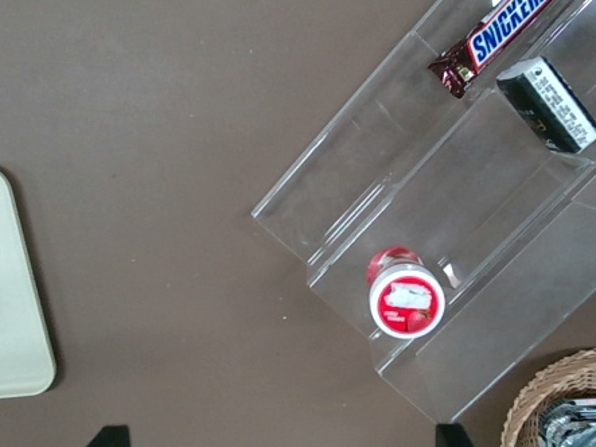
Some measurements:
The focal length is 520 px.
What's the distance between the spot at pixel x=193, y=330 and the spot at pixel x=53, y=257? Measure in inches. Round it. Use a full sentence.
A string stretched from the spot at pixel x=193, y=330 to the spot at pixel x=53, y=257 would measure 7 inches.

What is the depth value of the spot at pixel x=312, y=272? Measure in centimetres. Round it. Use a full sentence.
Along the camera's viewing axis, the spot at pixel x=312, y=272 is 55 centimetres out.

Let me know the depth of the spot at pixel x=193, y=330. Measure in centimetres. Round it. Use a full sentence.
The estimated depth of the spot at pixel x=193, y=330 from the camera is 58 centimetres.

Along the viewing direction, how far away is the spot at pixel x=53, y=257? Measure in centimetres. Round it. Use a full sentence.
Seen from the camera, the spot at pixel x=53, y=257 lies at a depth of 57 centimetres.

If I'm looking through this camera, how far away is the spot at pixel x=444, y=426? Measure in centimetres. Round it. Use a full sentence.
Measured from the camera, the spot at pixel x=444, y=426 is 13 centimetres away.

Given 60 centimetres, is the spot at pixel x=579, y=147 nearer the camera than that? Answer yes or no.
Yes

